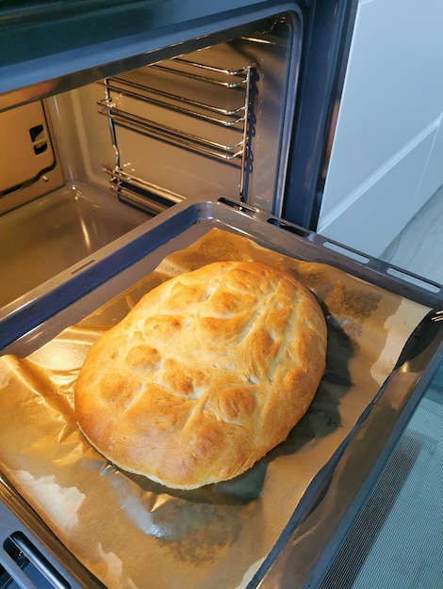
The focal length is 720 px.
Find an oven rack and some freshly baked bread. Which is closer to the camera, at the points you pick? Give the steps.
Oven rack: pixel (180, 118), depth ≈ 111.4 cm
Freshly baked bread: pixel (204, 374), depth ≈ 82.4 cm
Depths: 82.4 < 111.4
Closer to the camera: freshly baked bread
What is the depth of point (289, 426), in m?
0.83
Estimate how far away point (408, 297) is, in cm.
96.8
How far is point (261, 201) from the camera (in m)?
1.08
